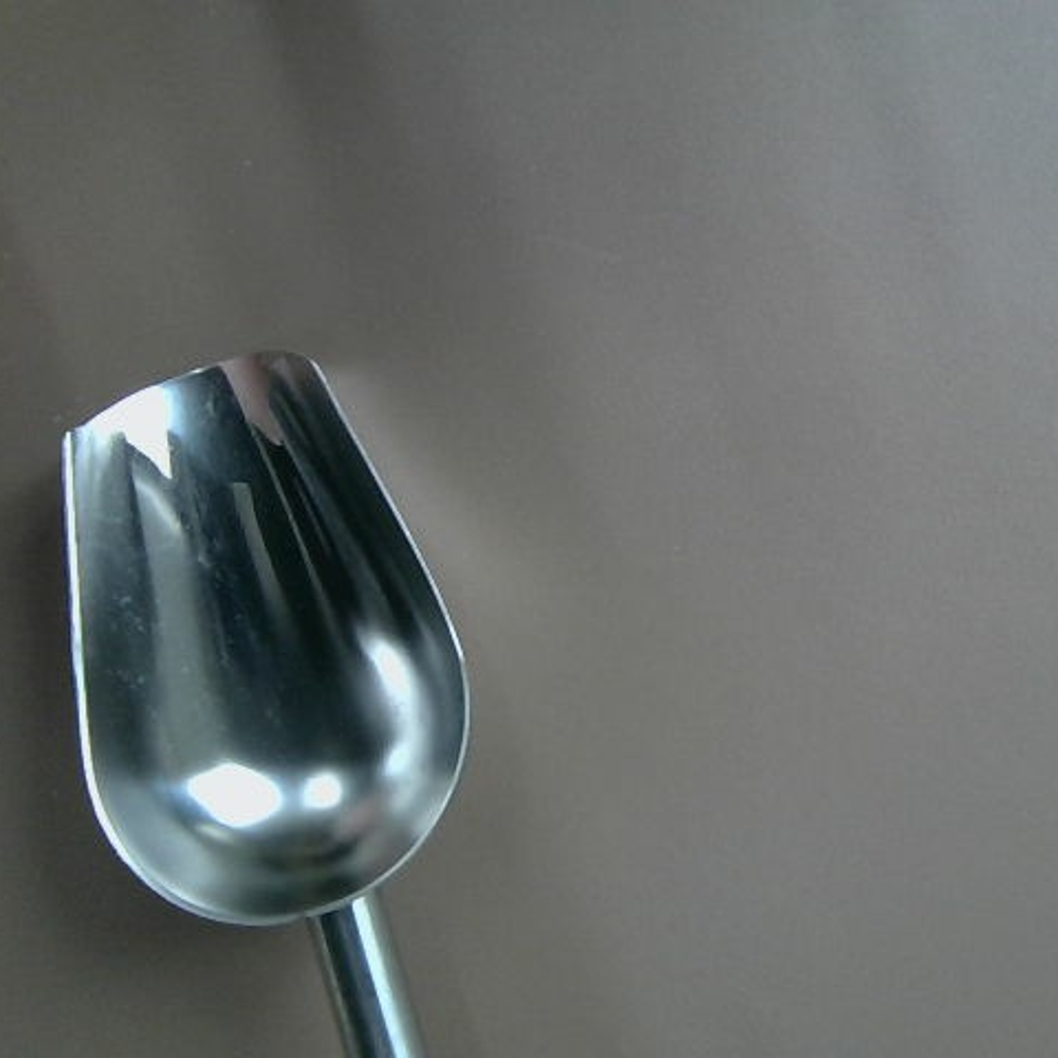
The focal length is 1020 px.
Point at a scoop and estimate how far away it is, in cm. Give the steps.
Pixel: (272, 673)
Edge pixels: (79, 721), (467, 697)
Span in pixels = √((467 - 79)² + (721 - 697)²) = 389 px
Physical span ≈ 9.6 cm
Depth = focal length × physical span / span in pixels = 1020 × 9.6 / 389 = 25.2 cm
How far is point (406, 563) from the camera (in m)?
0.261
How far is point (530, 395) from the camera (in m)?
0.284
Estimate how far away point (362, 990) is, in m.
0.243
